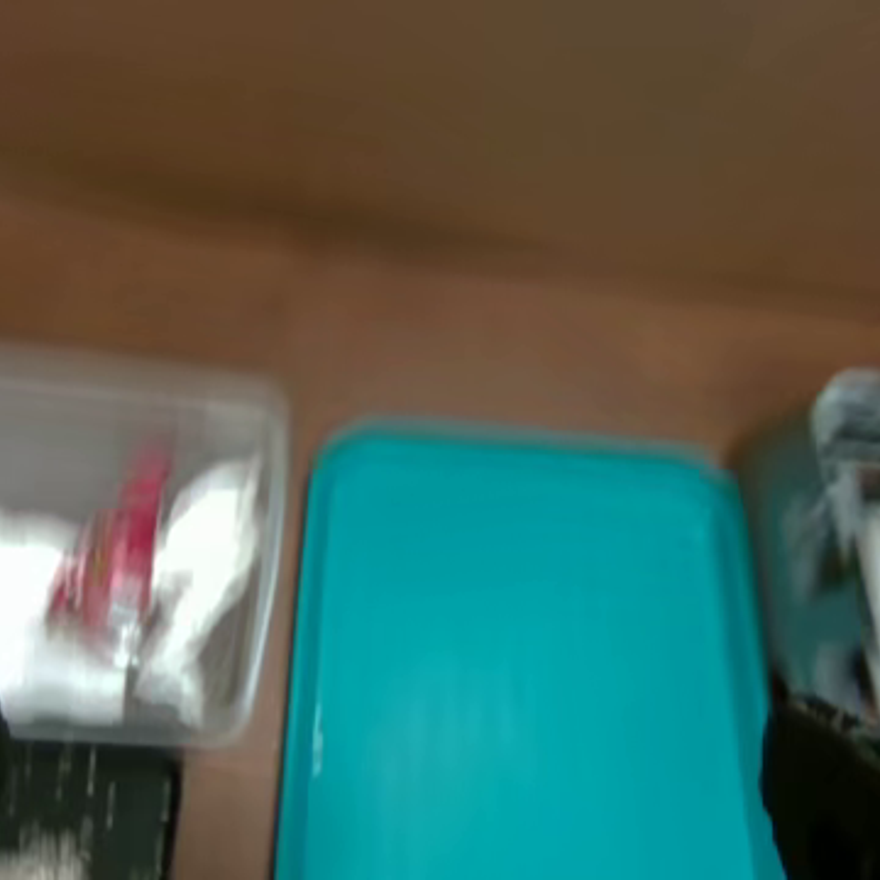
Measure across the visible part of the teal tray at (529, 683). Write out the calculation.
True size ≈ 30.6 cm
Opposite edges: (294, 653), (759, 653)
Size in the image = 759 − 294 = 465 px
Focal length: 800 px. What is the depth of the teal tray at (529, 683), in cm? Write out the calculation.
Depth = focal length × true size ÷ size in the image = 800 × 30.6 ÷ 465 = 52.6 cm
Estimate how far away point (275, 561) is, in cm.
50.0
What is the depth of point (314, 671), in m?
0.495
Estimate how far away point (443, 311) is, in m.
0.615
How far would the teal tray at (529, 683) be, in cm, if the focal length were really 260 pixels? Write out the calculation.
Depth = focal length × true size ÷ size in the image = 260 × 30.6 ÷ 465 = 17.1 cm
